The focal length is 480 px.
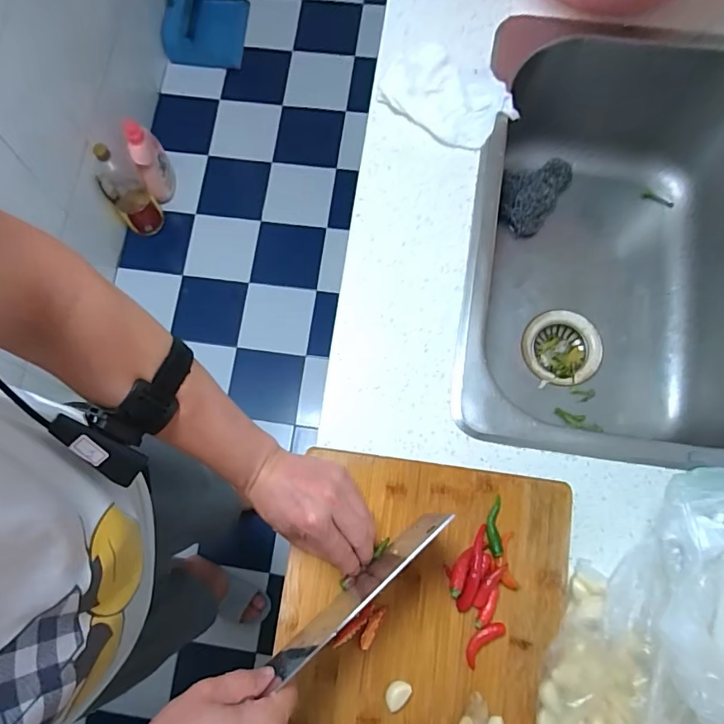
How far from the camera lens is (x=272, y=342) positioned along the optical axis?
1.420 m

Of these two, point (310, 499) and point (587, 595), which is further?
point (587, 595)

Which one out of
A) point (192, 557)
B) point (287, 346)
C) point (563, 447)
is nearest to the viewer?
point (563, 447)

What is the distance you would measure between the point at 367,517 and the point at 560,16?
659mm

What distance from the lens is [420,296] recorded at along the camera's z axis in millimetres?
539

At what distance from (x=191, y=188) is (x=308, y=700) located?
154.6cm

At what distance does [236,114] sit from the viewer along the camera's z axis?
1718 millimetres

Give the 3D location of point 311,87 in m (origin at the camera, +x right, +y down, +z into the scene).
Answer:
(-0.177, -0.867, 1.717)

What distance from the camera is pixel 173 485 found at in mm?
548

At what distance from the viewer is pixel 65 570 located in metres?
0.277

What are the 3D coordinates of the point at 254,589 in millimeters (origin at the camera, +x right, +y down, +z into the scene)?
(-288, 613, 1168)

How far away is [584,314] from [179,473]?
606mm

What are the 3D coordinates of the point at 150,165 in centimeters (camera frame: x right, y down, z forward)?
(-61.7, -54.8, 143.8)

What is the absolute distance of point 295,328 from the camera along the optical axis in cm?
143.0

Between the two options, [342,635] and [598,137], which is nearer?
[342,635]

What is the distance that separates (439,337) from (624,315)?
0.355 m

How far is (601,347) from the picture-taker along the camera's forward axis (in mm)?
703

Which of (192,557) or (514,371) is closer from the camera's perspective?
(514,371)

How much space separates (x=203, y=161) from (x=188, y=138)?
0.194 metres

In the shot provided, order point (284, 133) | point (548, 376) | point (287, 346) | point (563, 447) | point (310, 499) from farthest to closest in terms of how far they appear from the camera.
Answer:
point (284, 133) > point (287, 346) > point (548, 376) > point (563, 447) > point (310, 499)

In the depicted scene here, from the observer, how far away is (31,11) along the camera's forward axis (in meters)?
1.543

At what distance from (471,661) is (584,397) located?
0.409 m

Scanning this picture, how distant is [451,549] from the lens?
1.414ft
